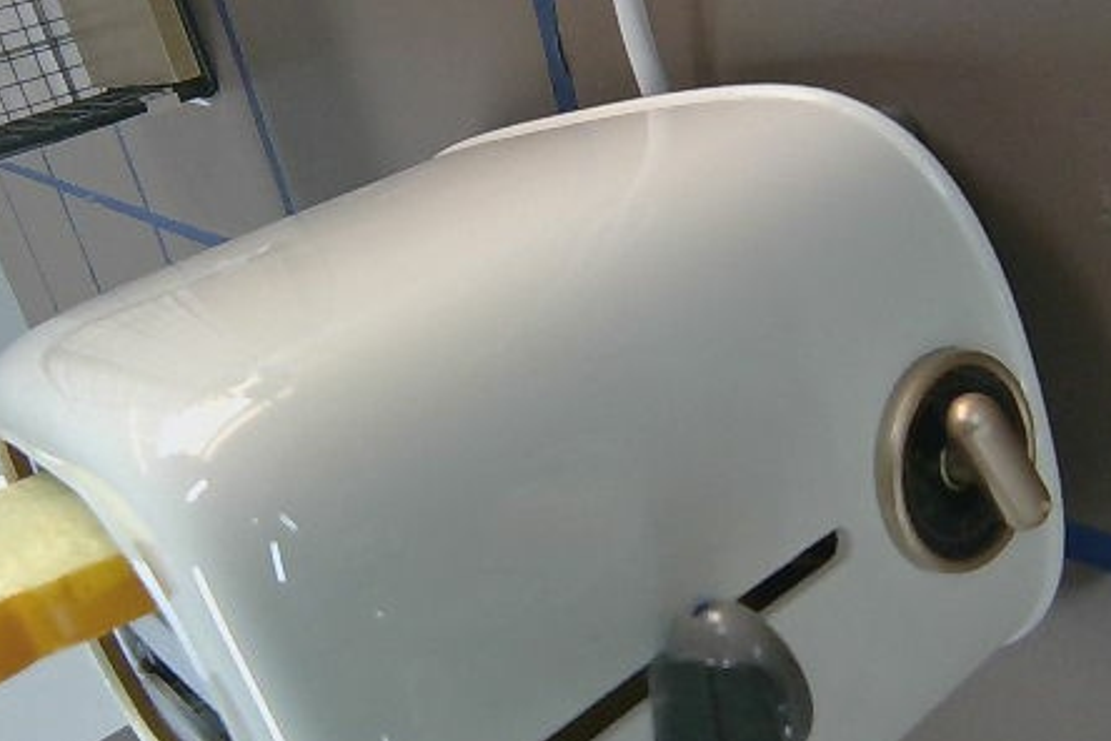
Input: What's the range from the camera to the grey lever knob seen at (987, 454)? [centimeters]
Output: Looking through the camera, the grey lever knob seen at (987, 454) is about 19.3 centimeters away.
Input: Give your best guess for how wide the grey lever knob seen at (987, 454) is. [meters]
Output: Edge to edge, the grey lever knob seen at (987, 454) spans 0.014 meters.
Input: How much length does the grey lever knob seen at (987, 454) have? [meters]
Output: At its longest, the grey lever knob seen at (987, 454) measures roughly 0.026 meters.
